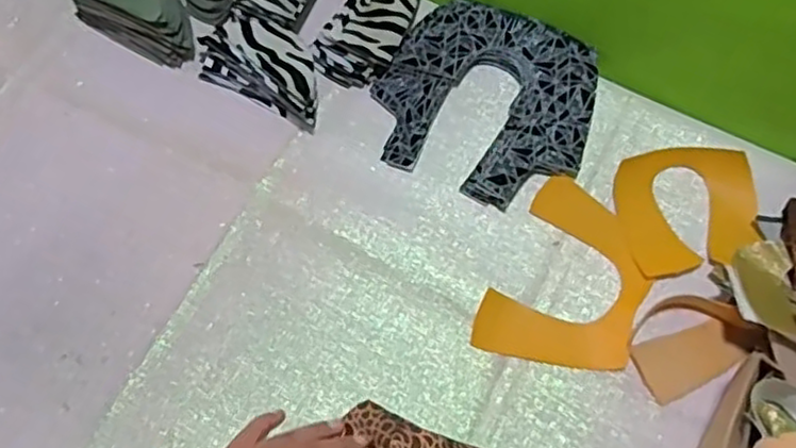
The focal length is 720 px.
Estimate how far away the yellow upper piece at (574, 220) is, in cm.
60.5
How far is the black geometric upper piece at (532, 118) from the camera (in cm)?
66.5
